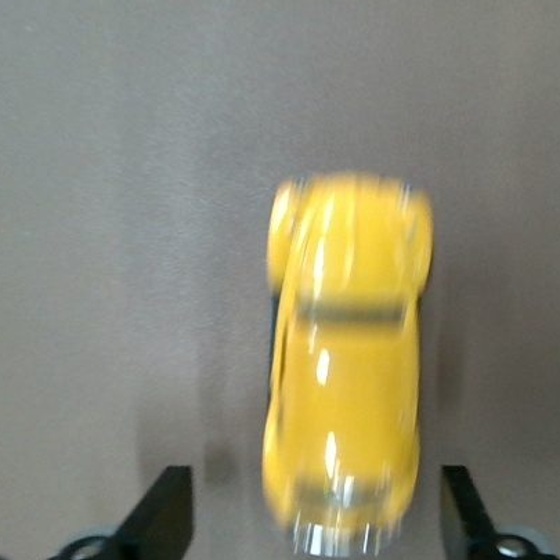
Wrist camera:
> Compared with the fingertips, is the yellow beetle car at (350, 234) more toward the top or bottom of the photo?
The yellow beetle car at (350, 234) is closer to the top edge than the fingertips.
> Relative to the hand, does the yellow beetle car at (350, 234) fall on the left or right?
Confirmed: right.
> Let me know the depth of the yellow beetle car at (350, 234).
Around 12.0 centimetres.
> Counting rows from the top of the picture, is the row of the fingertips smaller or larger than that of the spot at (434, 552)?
The row number is smaller for the fingertips.
